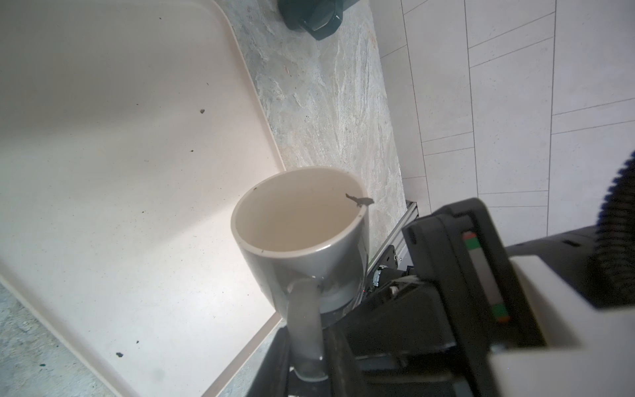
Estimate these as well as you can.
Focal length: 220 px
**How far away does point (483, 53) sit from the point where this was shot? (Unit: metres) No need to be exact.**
Its depth is about 0.49m.

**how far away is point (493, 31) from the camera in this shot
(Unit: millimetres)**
That's 471mm.

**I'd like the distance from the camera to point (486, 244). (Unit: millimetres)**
Somewhere near 82mm.

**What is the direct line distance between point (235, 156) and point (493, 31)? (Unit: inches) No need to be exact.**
Estimated: 24in.

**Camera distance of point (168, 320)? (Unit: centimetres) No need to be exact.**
Approximately 23cm.

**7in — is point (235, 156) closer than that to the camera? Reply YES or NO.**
NO

